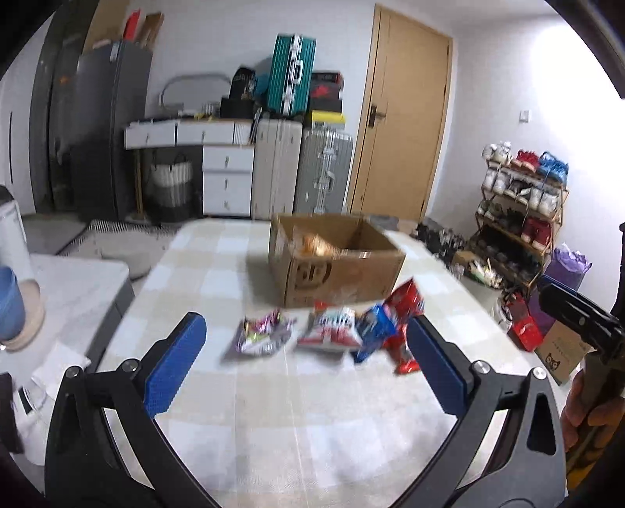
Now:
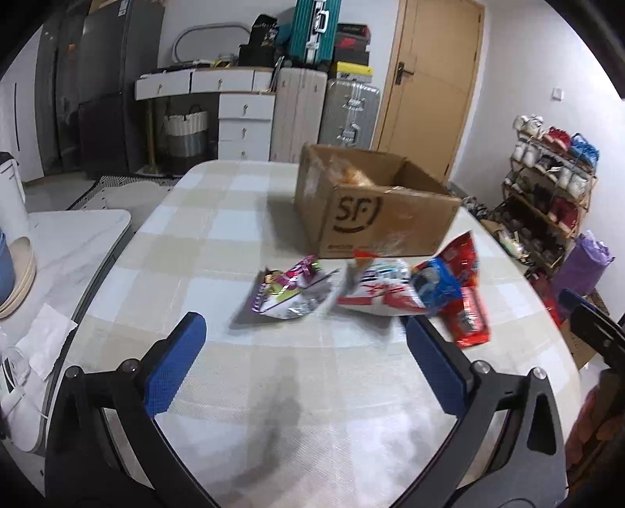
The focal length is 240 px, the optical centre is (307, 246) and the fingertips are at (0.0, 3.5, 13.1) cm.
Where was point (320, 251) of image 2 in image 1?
[287, 303]
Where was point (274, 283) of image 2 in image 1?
[250, 329]
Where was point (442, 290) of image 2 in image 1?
[379, 330]
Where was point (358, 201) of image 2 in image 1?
[312, 266]
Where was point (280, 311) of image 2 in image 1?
[256, 350]
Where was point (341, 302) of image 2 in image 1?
[300, 342]
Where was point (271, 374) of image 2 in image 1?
[250, 395]
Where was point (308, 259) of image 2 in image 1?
[274, 312]
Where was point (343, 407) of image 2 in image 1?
[307, 420]
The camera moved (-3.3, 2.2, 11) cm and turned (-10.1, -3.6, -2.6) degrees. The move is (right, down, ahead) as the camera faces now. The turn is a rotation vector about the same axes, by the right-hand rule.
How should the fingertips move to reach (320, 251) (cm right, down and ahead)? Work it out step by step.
Same point in image 1: (287, 303)
Lens distortion: small
Corrected for the turn = (287, 303) rotated by (10.1, 3.6, 2.6) degrees = (301, 259)
Disparity in x = 301 − 320 = -19 px
Pixels from centre = 301 − 307 = -6 px
Depth = (focal length × move right − pixels from centre × move ahead) / disparity = (240 × (-3.3) − (-6) × 11) / (-19) = (-792 − (-66)) / (-19) = -726 / (-19) = 38.2 cm
Right of the camera = (x − centre x) × depth / focal length = (320 − 307) × 38.2 / 240 = 2.1 cm
Down from the camera = (y − centre y) × depth / focal length = (251 − 246) × 38.2 / 240 = 0.8 cm
Offset = (right, down, depth) − fingertips = (2.1, 0.8, 38.2) − (0.0, 3.5, 13.1) = (2.1, -2.7, 25.1) cm
Between the fingers? no
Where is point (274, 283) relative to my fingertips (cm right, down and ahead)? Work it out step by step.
Same point in image 1: (250, 329)
Lens distortion: small
Corrected for the turn = (250, 329) rotated by (10.1, 3.6, 2.6) degrees = (265, 281)
Disparity in x = 265 − 274 = -9 px, too small to triangulate
Depth by eye ≈ 28.2 cm
Right of the camera = (x − centre x) × depth / focal length = (274 − 307) × 28.2 / 240 = -3.9 cm
Down from the camera = (y − centre y) × depth / focal length = (283 − 246) × 28.2 / 240 = 4.3 cm
Offset = (right, down, depth) − fingertips = (-3.9, 4.3, 28.2) − (0.0, 3.5, 13.1) = (-3.9, 0.8, 15.1) cm
Between the fingers? no
